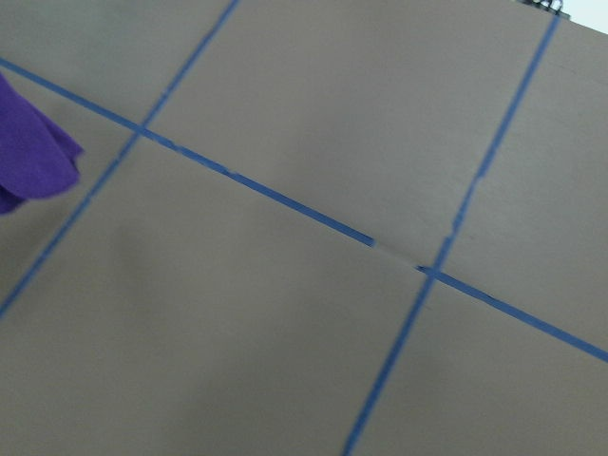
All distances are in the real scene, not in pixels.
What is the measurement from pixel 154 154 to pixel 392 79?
30.7 centimetres

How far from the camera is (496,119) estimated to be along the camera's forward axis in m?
0.532

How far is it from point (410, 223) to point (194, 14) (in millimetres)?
397

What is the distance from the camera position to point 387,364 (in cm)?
45.0

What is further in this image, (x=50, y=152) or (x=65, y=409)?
(x=65, y=409)

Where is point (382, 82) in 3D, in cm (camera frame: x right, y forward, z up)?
(9.6, 54.9, 18.1)

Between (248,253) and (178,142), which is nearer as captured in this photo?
(248,253)

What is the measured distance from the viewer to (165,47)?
570mm

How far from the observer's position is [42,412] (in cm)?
43.9

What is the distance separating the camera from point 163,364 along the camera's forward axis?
452 mm

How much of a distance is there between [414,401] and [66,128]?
0.507 meters

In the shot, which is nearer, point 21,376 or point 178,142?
point 21,376

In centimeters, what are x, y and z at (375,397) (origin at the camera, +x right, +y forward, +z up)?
(7.1, 44.1, -17.2)

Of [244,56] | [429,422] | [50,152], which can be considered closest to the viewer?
[50,152]

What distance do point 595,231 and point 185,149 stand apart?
1.568 feet

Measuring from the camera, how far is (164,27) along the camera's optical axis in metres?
0.580

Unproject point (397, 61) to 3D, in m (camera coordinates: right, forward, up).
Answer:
(0.117, 0.558, 0.210)

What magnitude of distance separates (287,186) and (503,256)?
25.3 cm

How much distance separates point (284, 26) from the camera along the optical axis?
1.893 ft

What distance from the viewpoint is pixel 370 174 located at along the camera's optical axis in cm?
51.2

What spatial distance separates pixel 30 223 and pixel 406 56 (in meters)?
0.493

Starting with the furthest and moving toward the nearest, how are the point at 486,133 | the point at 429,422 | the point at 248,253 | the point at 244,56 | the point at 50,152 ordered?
the point at 244,56 → the point at 486,133 → the point at 248,253 → the point at 429,422 → the point at 50,152

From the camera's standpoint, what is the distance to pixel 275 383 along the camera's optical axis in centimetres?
44.6
